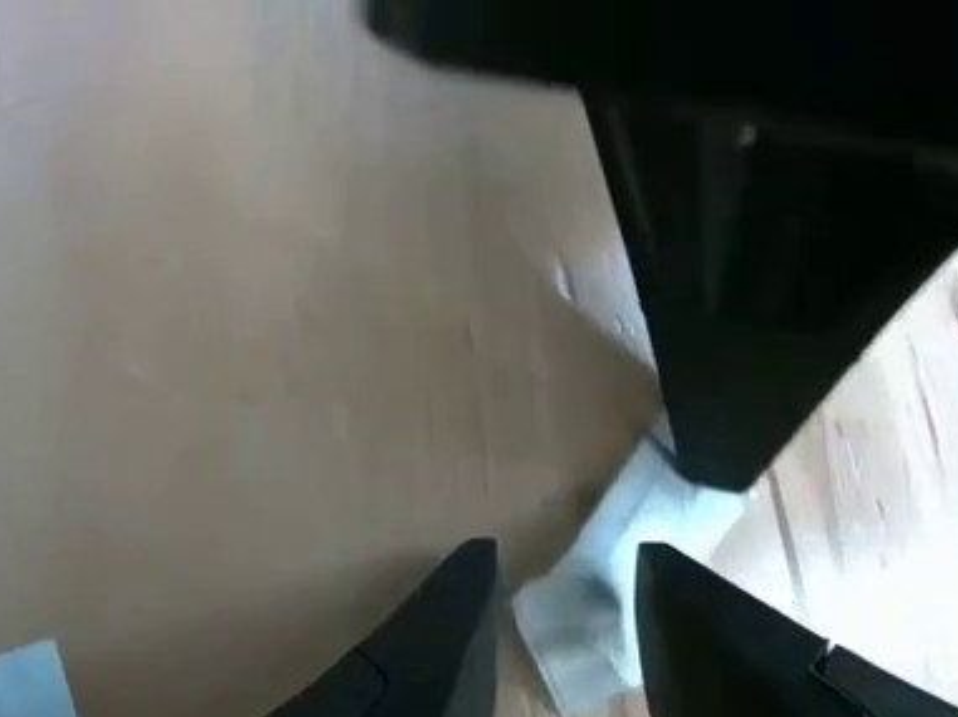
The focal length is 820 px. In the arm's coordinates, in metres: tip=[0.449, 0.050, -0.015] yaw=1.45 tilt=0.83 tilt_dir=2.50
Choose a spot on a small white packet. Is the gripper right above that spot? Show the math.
Small white packet: at (587, 605)
Spot straight below the gripper: (587, 588)
Offset right in the picture ≈ -0.003 m
Offset up in the picture ≈ -0.003 m
Picture right, in the arm's axes = (cos(yaw), sin(yaw)) = (cos(1.45), sin(1.45)) = (0.121, 0.993)
Picture up, in the arm's axes = (-sin(yaw), cos(yaw)) = (-0.993, 0.121)
Move = offset right × picture right + offset up × picture up = -0.003 × (0.121, 0.993) + (-0.003) × (-0.993, 0.121) = (0.003, -0.003) m
Goal = tip + move = (0.449, 0.050) + (0.003, -0.003) = (0.452, 0.047) m
Distance to move = √(0.003² + (-0.003)²) = 0.004 m
Lined up (within 0.02 m)? 0.004 < 0.02, so yes
